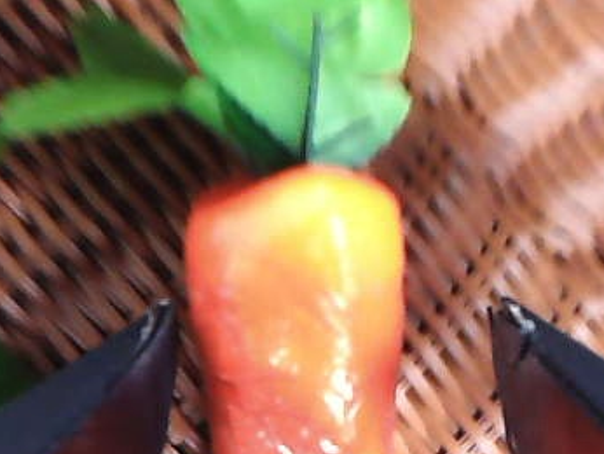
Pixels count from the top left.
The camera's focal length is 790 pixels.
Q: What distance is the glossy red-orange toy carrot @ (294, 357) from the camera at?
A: Around 12.8 cm.
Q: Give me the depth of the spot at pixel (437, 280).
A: Around 17.0 cm.
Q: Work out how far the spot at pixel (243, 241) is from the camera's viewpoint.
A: Around 12.9 cm.
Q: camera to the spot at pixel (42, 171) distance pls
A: Around 16.8 cm.
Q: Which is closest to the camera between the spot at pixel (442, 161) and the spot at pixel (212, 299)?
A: The spot at pixel (212, 299).
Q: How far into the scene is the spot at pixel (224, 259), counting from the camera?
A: Around 13.0 cm.
